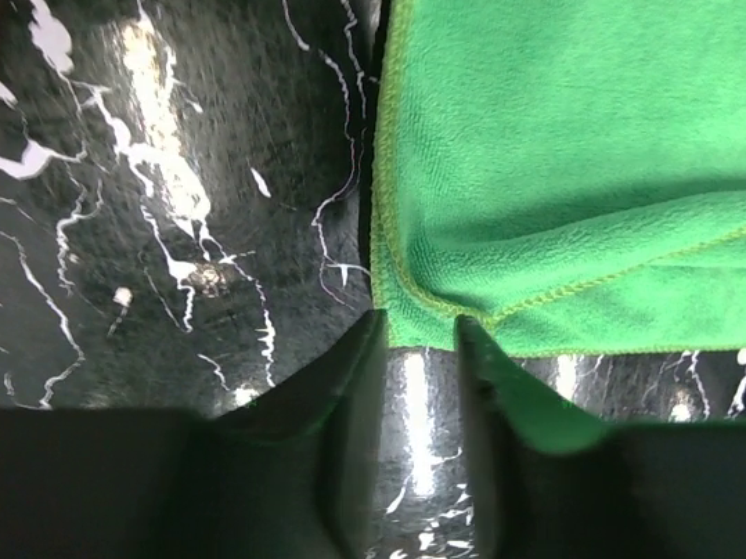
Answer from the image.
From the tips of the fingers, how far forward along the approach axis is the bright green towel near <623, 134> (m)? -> 0.058
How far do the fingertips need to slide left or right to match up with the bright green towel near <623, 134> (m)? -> right: 0.064
